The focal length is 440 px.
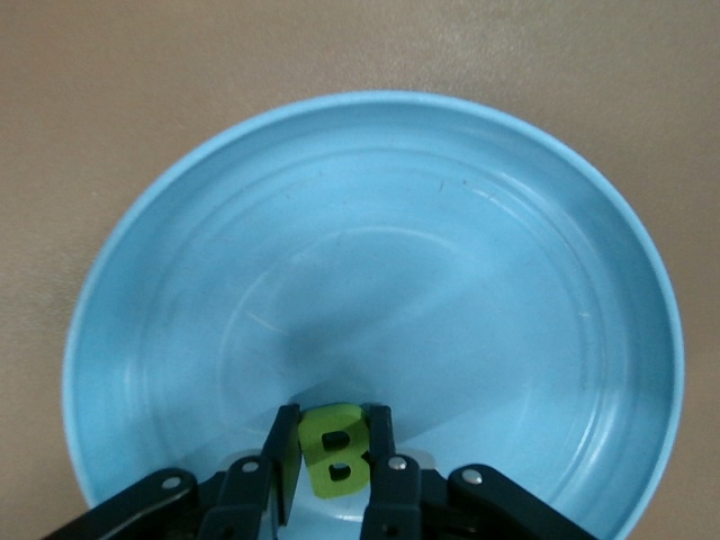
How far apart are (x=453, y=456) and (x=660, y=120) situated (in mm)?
141

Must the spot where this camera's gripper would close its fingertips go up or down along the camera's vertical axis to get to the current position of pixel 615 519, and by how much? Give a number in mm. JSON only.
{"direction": "down", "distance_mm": 27}

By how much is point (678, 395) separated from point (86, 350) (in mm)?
187

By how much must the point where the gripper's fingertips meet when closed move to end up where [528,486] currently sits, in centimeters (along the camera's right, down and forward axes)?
(7.4, 2.2, 0.1)

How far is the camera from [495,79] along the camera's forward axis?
0.144 meters

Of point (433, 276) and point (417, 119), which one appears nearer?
point (417, 119)

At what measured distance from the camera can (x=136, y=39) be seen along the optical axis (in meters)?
0.138

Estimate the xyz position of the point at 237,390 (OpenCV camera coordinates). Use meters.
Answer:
(-0.045, 0.043, 0.156)

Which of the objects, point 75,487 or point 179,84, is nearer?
point 179,84

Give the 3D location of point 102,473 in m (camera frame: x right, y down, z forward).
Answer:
(-0.083, 0.064, 0.138)

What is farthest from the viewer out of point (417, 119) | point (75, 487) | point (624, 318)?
point (75, 487)

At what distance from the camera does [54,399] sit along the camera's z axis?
0.527 ft

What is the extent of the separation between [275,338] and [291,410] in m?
0.027

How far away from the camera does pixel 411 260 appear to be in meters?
0.150

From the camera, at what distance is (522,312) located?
0.154 m

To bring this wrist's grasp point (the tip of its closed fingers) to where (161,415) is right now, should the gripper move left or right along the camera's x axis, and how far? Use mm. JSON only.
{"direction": "left", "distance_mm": 59}

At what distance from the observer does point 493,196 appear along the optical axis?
0.142 m

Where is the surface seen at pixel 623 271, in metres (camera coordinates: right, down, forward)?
(0.084, 0.000, 0.138)

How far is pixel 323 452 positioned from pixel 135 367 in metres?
0.069

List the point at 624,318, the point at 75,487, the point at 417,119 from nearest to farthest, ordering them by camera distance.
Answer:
the point at 417,119 < the point at 624,318 < the point at 75,487

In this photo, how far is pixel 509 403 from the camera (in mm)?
161

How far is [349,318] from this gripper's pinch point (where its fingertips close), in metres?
0.045

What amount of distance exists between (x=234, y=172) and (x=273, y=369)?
2.73 inches

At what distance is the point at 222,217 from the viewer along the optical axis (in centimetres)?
14.0

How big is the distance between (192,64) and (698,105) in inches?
6.71

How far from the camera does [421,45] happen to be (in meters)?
0.141
